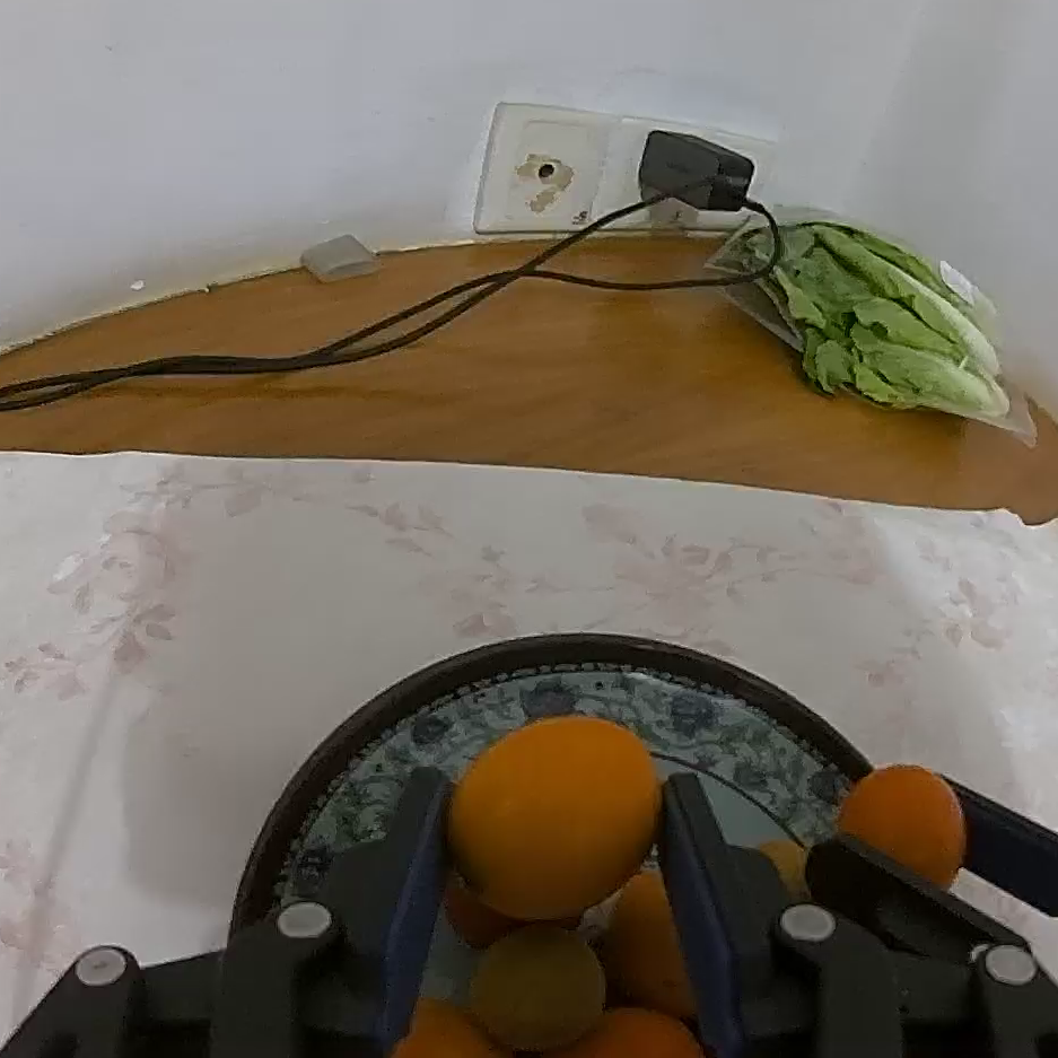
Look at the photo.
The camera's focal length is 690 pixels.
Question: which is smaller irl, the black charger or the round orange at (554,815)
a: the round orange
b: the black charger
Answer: a: the round orange

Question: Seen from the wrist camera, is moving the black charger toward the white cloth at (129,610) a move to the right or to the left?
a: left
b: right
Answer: a: left

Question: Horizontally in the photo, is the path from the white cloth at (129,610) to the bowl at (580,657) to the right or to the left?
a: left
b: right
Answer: b: right

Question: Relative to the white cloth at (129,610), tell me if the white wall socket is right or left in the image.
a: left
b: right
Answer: b: right

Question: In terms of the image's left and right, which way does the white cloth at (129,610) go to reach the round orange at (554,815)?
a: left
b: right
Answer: b: right

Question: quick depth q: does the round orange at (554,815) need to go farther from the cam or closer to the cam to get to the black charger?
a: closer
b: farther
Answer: b: farther

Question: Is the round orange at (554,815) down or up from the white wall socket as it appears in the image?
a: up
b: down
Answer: b: down

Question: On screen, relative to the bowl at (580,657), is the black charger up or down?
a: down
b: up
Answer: b: up

